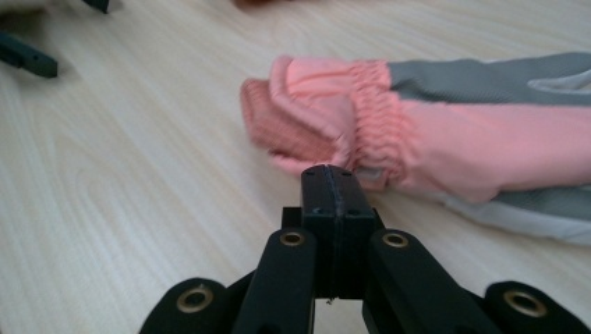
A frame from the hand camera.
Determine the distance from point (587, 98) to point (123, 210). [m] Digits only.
0.274
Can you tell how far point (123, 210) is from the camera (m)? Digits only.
0.180
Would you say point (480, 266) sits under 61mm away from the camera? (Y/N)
N.
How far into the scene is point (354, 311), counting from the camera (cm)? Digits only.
14.0
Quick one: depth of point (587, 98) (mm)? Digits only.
169
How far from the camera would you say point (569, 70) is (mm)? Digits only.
177
